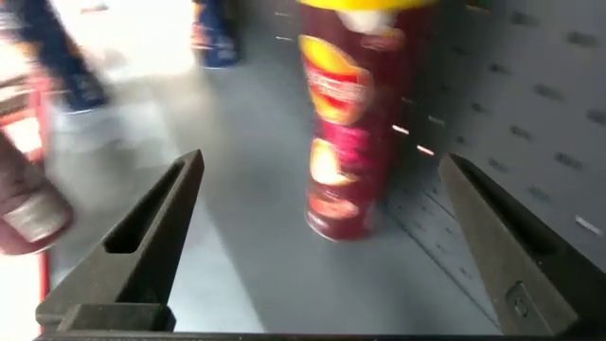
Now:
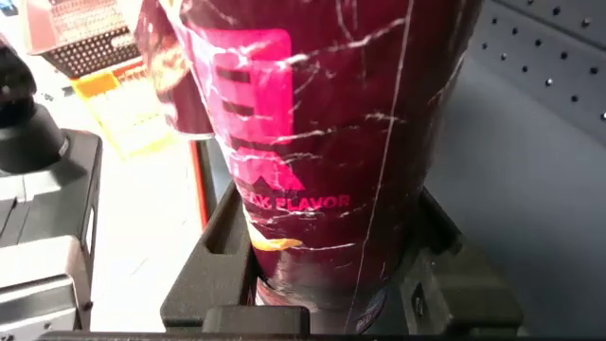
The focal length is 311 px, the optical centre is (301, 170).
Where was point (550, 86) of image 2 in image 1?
hidden
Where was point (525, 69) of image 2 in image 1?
hidden
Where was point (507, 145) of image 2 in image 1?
hidden
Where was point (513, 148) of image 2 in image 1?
hidden
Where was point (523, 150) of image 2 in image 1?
hidden
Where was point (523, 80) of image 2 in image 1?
hidden
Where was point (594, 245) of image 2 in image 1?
[356, 276]
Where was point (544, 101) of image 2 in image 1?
hidden
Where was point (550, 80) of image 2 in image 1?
hidden
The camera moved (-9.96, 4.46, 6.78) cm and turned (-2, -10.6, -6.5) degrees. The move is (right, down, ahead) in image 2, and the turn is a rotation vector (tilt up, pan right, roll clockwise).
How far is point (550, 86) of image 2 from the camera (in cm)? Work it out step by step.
In image 1: hidden, so can't triangulate
Depth ≈ 25.9 cm
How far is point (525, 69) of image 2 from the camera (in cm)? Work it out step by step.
In image 1: hidden, so can't triangulate
Depth ≈ 28.1 cm
